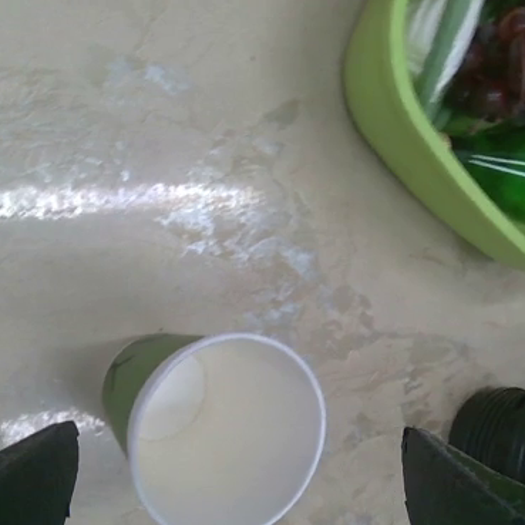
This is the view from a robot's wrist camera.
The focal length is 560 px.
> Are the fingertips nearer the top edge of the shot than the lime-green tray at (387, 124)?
No.
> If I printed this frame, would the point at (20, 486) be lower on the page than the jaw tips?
Yes.
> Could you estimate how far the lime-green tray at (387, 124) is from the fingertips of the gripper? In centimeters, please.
23.8 cm.
